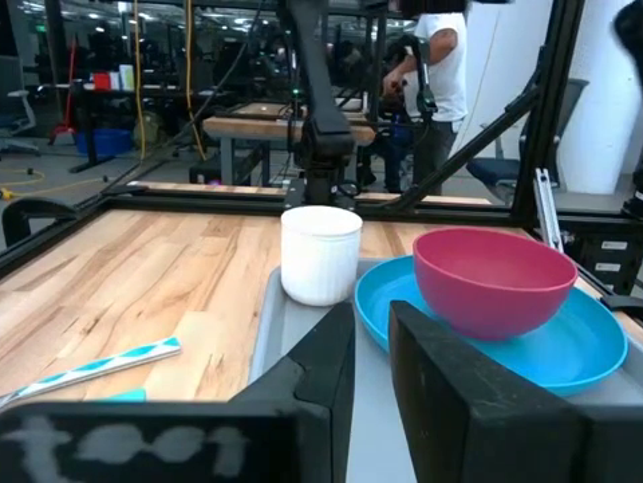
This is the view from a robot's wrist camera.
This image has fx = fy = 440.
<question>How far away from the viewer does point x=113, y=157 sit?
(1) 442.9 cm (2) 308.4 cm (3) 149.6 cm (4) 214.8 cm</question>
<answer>(1) 442.9 cm</answer>
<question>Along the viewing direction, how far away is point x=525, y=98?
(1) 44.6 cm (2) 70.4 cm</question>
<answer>(2) 70.4 cm</answer>
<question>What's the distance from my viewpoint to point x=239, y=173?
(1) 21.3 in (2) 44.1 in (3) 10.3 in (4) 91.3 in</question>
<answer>(4) 91.3 in</answer>
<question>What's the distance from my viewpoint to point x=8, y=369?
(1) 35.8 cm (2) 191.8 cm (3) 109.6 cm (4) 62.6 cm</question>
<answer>(1) 35.8 cm</answer>
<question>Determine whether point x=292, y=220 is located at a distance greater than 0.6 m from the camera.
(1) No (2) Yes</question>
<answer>(1) No</answer>
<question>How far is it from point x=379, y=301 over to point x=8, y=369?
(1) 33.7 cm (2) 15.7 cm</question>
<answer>(1) 33.7 cm</answer>
